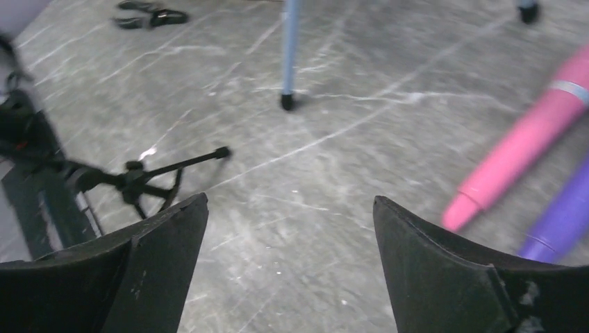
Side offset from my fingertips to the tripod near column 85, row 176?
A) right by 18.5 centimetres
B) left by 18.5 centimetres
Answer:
B) left by 18.5 centimetres
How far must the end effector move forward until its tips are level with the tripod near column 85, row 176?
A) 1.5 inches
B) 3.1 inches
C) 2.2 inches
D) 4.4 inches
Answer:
B) 3.1 inches
